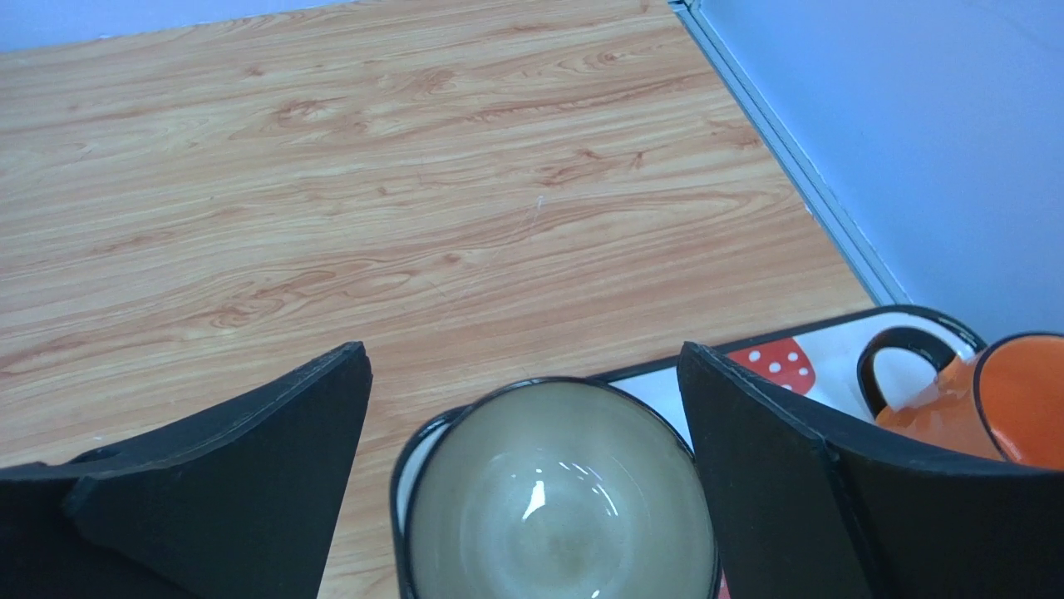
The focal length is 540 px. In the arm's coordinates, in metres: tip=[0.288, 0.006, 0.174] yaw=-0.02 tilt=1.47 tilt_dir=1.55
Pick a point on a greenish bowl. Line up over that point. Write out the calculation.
Greenish bowl: pixel (563, 494)
Where the gripper would land: (530, 485)
Gap right in the image ≈ 0.016 m
Gap up in the image ≈ -0.003 m
Image right, in the arm's axes = (cos(yaw), sin(yaw)) = (cos(-0.02), sin(-0.02)) = (1.000, -0.020)
Image up, in the arm's axes = (-sin(yaw), cos(yaw)) = (0.020, 1.000)
Move = gap right · image right + gap up · image up = 0.016 · (1.000, -0.020) + (-0.003) · (0.020, 1.000) = (0.016, -0.003) m
Target = tip + move = (0.288, 0.006) + (0.016, -0.003) = (0.304, 0.003) m
Length of the move = √(0.016² + (-0.003)²) = 0.016 m
Lined up to begin with (within 0.02 m)? 0.016 < 0.02, so yes
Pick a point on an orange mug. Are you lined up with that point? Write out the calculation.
Orange mug: pixel (1011, 399)
Where the gripper would land: (530, 485)
Gap right in the image ≈ 0.223 m
Gap up in the image ≈ 0.029 m
Image right, in the arm's axes = (cos(yaw), sin(yaw)) = (cos(-0.02), sin(-0.02)) = (1.000, -0.020)
Image up, in the arm's axes = (-sin(yaw), cos(yaw)) = (0.020, 1.000)
Move = gap right · image right + gap up · image up = 0.223 · (1.000, -0.020) + 0.029 · (0.020, 1.000) = (0.224, 0.025) m
Target = tip + move = (0.288, 0.006) + (0.224, 0.025) = (0.512, 0.031) m
Length of the move = √(0.224² + 0.025²) = 0.225 m
Lined up (within 0.02 m)? 0.225 ≥ 0.02, so no
